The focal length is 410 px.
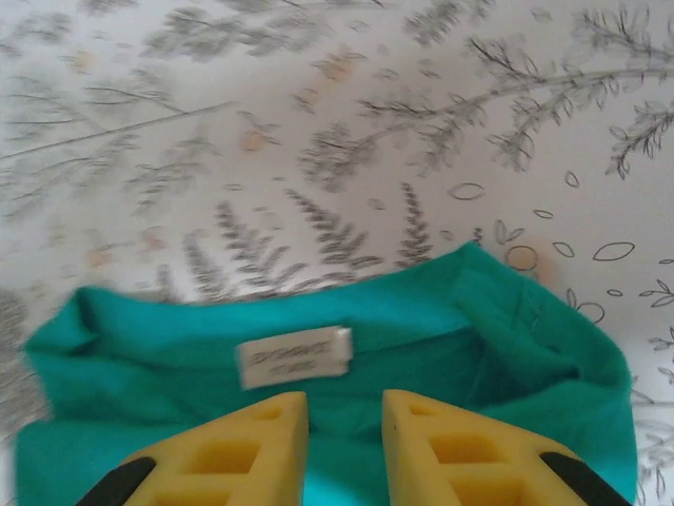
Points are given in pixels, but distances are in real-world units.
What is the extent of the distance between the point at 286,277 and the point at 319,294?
0.015 m

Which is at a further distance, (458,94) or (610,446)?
(458,94)

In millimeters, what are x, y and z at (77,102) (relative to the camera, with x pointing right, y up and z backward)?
(-124, 71, -192)

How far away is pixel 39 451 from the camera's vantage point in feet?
0.510

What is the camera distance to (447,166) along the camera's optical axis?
13.5 cm

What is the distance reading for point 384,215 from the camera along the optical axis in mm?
140

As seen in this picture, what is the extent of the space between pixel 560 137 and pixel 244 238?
0.369ft

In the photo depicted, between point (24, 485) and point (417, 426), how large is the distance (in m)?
0.168

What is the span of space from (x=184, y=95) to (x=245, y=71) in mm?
30

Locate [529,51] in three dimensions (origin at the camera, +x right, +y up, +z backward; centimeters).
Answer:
(6.0, 6.4, -12.9)

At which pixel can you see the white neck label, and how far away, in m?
(295,356), 0.144 m

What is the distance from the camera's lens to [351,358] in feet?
0.449

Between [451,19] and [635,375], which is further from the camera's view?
[451,19]

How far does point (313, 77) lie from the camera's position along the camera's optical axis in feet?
0.502

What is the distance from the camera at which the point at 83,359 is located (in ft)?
0.531

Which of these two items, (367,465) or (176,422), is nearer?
(367,465)

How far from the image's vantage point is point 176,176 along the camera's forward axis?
0.170 m

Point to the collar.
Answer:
(474, 337)

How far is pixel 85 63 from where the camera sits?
0.632 ft
